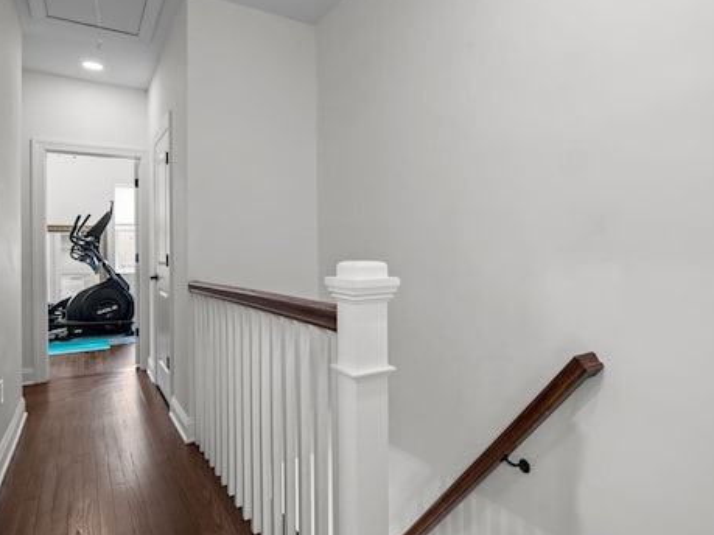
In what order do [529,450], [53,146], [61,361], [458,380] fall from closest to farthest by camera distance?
[529,450] < [458,380] < [53,146] < [61,361]

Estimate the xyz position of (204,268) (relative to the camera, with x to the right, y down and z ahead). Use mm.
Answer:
(-956, 0, 2849)

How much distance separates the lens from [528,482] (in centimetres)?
179

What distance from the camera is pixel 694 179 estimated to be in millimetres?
1257

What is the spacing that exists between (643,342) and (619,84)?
0.83 meters

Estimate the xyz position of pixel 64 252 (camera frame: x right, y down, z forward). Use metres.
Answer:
(-4.71, -0.25, 7.33)

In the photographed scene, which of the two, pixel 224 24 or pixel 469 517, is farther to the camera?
pixel 224 24

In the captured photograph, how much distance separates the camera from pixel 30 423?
3.11 metres

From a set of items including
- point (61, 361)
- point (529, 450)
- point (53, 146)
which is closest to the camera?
point (529, 450)

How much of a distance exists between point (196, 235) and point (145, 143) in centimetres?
218

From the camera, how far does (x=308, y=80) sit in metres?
3.24

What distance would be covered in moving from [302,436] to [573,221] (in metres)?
1.17

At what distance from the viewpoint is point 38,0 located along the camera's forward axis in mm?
2818

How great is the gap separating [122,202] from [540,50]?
7.73 meters

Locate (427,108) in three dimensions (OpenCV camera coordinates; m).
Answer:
(0.35, -0.81, 2.23)

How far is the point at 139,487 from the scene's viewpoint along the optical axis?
89.6 inches

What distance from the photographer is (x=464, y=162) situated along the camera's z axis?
202 cm

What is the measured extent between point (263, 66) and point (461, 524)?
295 cm

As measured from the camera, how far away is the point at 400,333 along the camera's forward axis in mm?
2488

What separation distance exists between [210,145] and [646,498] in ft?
9.03

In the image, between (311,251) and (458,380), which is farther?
(311,251)

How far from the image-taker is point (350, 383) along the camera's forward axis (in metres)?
1.14

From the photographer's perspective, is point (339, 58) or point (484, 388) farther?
point (339, 58)
